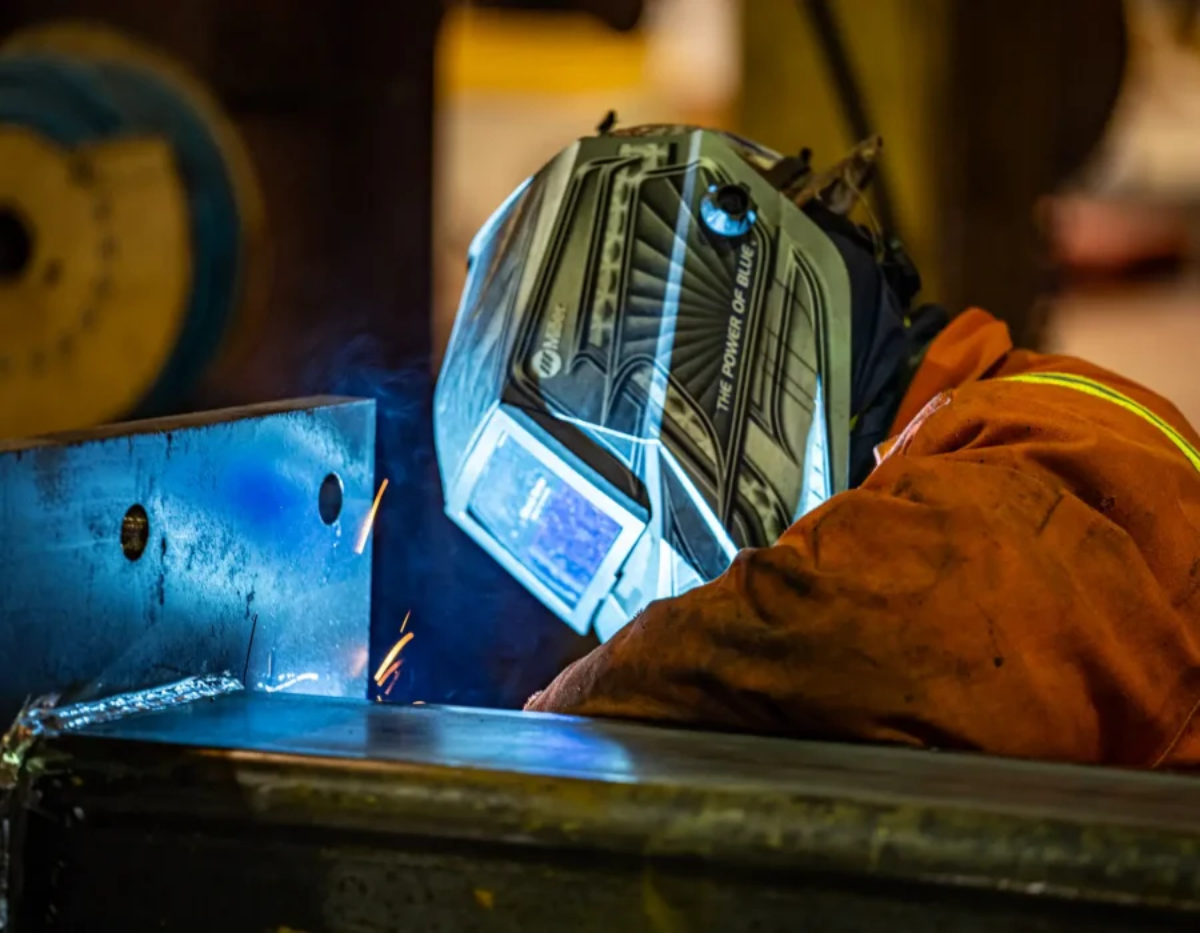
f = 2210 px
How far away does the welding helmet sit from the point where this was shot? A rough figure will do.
5 feet

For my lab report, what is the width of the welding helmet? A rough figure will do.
1 foot

